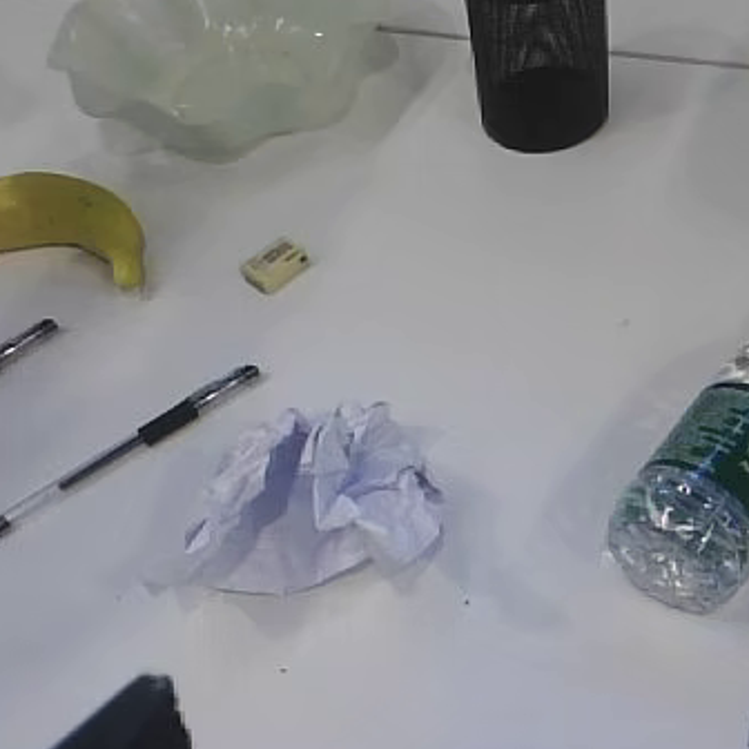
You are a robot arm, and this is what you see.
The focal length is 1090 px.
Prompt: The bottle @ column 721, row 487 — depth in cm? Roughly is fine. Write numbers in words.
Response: forty-two centimetres

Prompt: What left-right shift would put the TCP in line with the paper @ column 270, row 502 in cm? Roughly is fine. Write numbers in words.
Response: left eight centimetres

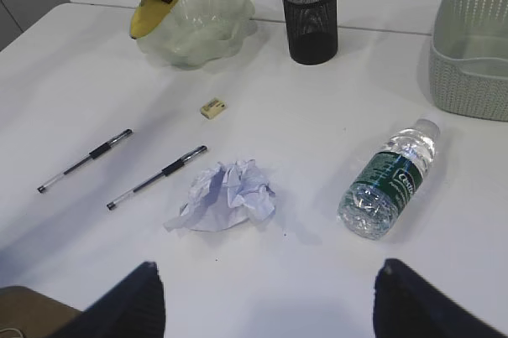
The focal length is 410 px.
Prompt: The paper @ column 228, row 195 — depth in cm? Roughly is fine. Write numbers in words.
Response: forty-three centimetres

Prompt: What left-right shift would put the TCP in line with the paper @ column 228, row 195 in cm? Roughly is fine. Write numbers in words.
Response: left three centimetres

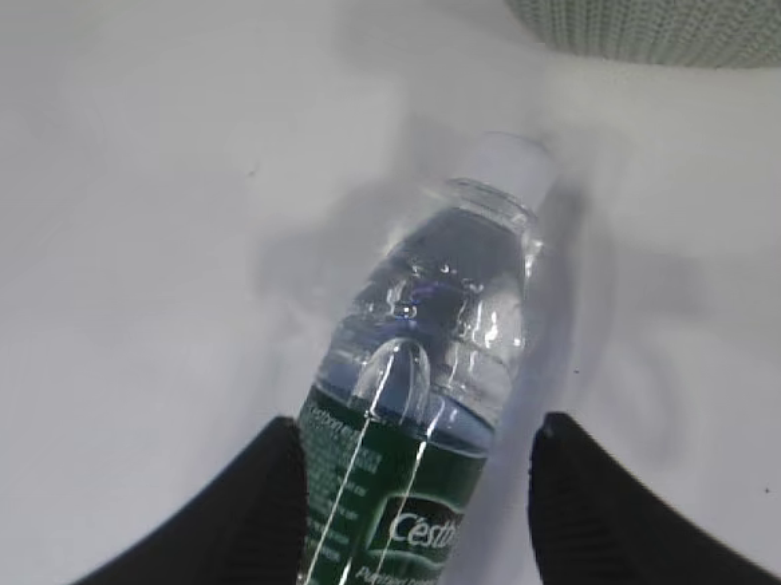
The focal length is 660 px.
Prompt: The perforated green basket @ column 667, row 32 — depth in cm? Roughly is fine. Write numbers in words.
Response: twenty centimetres

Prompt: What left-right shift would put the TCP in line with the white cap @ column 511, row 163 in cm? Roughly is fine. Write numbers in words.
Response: right three centimetres

